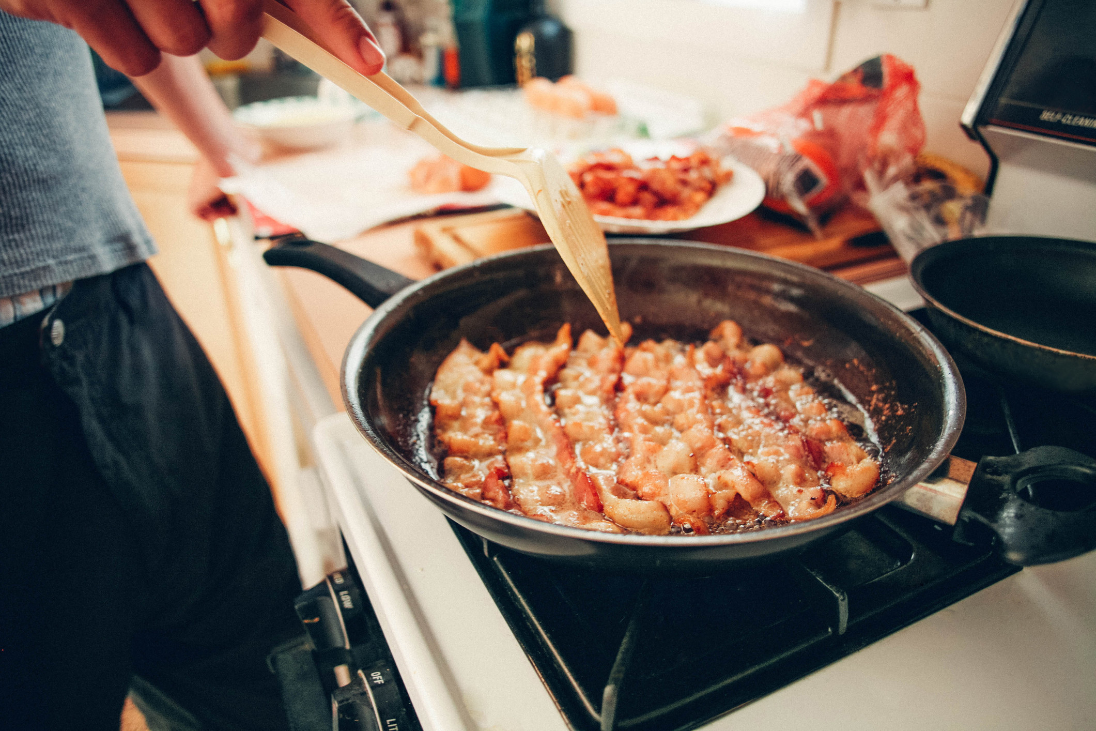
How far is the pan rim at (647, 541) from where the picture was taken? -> 30.5 cm.
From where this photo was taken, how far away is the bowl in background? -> 98.2 cm.
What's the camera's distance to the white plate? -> 66.1 cm.
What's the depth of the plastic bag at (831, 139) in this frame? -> 68.8 cm.
